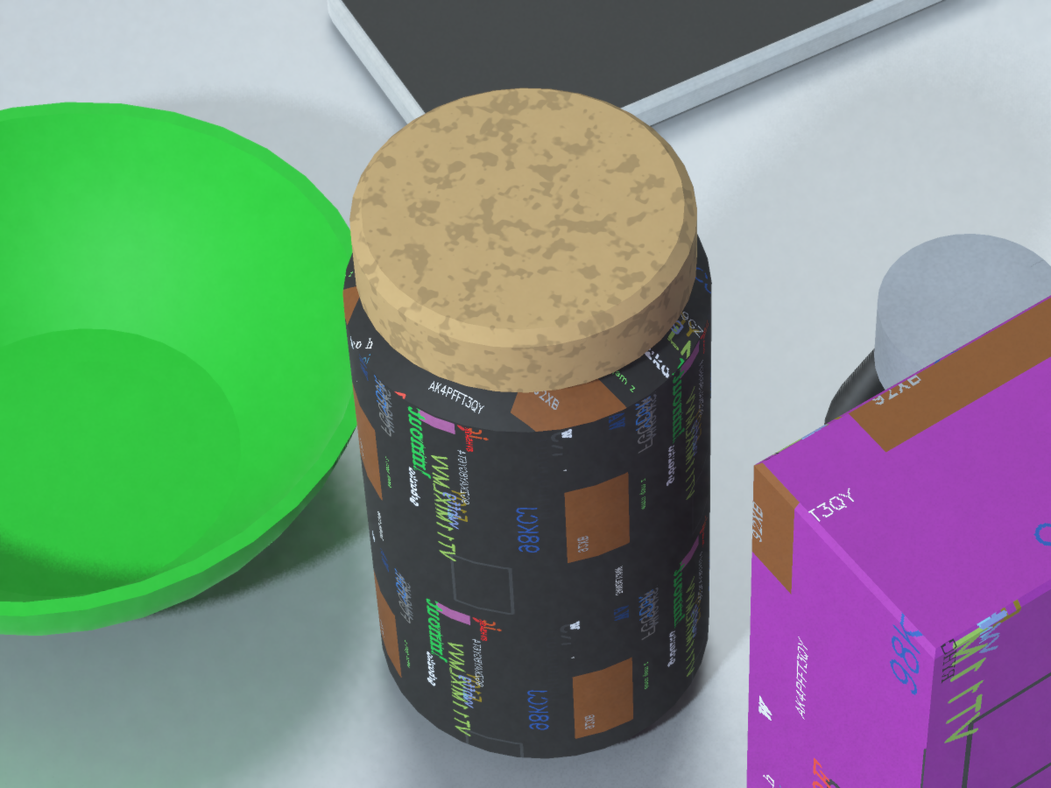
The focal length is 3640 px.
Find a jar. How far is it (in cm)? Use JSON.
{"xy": [533, 418], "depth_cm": 57.5}
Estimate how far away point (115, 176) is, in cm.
71.2
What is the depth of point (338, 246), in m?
0.68
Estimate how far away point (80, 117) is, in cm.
70.7
